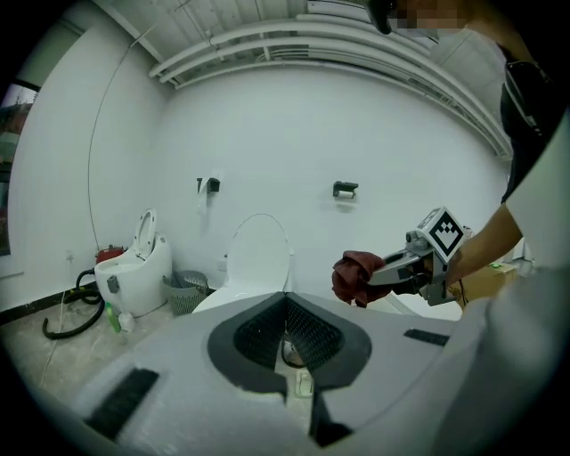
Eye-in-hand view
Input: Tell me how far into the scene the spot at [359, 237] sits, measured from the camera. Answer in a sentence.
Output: Looking through the camera, the spot at [359, 237] is about 1.016 meters away.
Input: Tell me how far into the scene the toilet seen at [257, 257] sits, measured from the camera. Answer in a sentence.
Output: Looking through the camera, the toilet seen at [257, 257] is about 0.730 meters away.
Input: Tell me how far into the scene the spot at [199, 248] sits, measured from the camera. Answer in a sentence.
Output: Looking through the camera, the spot at [199, 248] is about 1.150 meters away.
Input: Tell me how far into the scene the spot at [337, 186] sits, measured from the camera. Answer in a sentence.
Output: Looking through the camera, the spot at [337, 186] is about 0.937 meters away.
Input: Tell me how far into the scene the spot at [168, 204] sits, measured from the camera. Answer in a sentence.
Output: Looking through the camera, the spot at [168, 204] is about 1.161 meters away.
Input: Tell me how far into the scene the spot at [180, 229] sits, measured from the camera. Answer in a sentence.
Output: Looking through the camera, the spot at [180, 229] is about 1.161 meters away.
